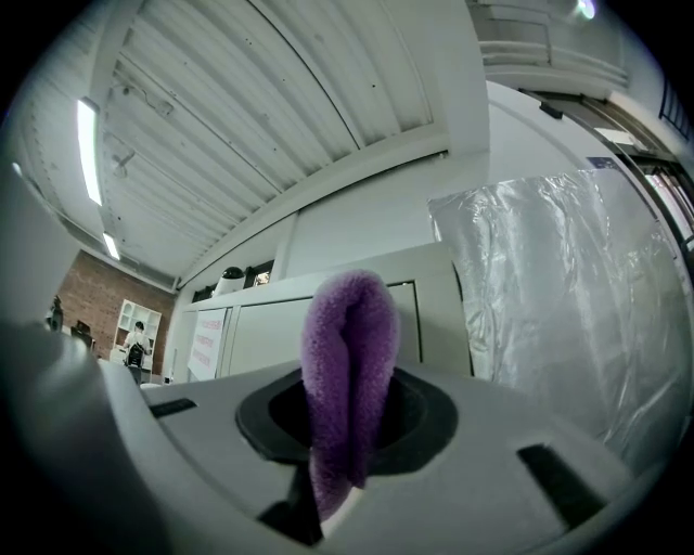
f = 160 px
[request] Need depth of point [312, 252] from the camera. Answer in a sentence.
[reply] In this image, the depth of point [312, 252] is roughly 37.2 in.
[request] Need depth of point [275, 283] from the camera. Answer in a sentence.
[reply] In this image, the depth of point [275, 283] is roughly 8.4 in.
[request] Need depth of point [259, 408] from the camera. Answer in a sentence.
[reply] In this image, the depth of point [259, 408] is roughly 1.8 in.
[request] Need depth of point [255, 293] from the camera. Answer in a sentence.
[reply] In this image, the depth of point [255, 293] is roughly 9.1 in.
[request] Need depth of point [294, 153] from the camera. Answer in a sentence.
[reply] In this image, the depth of point [294, 153] is roughly 38.2 in.
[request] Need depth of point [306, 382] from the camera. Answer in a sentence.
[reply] In this image, the depth of point [306, 382] is roughly 2.6 in.
